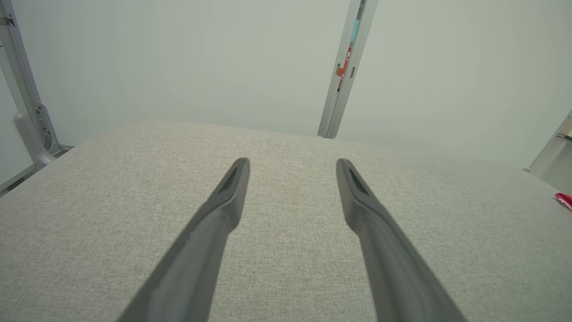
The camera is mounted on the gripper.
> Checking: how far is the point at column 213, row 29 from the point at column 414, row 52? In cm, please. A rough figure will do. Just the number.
64
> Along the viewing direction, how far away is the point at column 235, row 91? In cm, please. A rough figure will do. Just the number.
73
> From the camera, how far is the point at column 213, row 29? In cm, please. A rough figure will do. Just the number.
64
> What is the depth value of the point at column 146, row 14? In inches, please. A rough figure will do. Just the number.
24
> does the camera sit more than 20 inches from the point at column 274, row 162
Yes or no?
No
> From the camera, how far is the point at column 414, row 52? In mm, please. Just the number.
701
